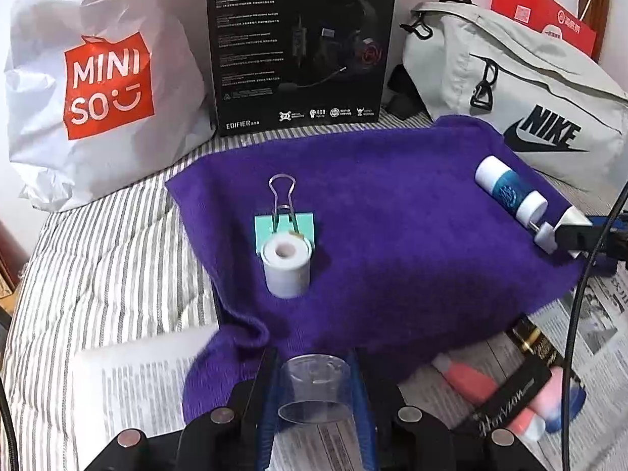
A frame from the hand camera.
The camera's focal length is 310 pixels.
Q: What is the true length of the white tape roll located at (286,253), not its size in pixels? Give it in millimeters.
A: ~40 millimetres
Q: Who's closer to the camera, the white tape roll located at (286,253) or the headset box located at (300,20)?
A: the white tape roll
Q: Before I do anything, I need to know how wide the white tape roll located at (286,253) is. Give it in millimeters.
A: ~26 millimetres
